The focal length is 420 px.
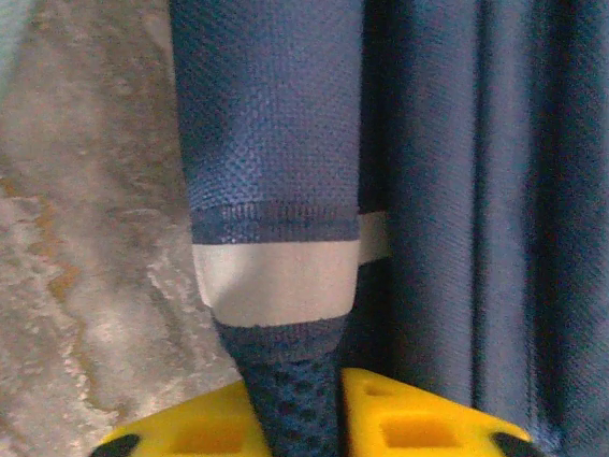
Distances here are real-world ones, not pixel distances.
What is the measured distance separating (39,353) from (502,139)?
4.60 inches

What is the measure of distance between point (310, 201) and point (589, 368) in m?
0.100

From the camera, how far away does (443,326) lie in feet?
0.327

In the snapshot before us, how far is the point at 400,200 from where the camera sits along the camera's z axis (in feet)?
0.334

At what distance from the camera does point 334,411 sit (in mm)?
68

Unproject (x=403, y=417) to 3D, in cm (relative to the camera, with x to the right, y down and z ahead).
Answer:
(1.6, 3.2, 7.0)

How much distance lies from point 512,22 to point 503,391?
97 mm

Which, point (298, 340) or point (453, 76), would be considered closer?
point (298, 340)

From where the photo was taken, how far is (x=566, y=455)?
0.389 ft

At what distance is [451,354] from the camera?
10.0 cm

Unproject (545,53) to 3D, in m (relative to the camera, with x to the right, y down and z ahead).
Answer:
(0.066, -0.048, 0.115)

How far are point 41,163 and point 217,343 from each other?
0.055 m

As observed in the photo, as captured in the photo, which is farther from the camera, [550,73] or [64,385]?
[550,73]

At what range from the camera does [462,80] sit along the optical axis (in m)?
0.100

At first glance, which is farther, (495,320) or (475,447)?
(495,320)

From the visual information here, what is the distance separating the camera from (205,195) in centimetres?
6.5

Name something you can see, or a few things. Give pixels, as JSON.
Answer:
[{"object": "dark mesh strap", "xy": [292, 399]}]

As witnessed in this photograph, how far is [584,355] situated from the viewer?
113 millimetres
